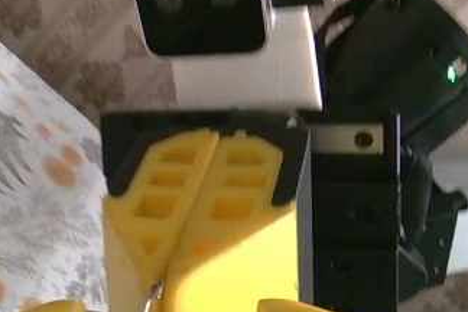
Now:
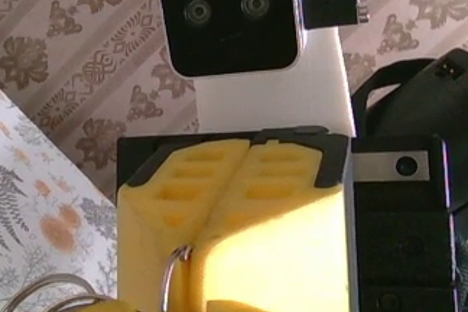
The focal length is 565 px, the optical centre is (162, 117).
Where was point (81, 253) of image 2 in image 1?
[83, 189]
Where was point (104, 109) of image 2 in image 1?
[99, 51]
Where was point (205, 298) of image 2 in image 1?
moved
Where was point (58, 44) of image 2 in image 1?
out of view
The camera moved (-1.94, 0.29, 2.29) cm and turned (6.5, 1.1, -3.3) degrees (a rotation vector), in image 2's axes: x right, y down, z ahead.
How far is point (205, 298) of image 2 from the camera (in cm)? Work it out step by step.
Match in image 1: it moved, so can't triangulate
Estimated depth ≈ 9.5 cm
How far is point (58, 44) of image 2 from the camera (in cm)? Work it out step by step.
Match in image 1: out of view, so can't triangulate
Estimated depth ≈ 69.0 cm
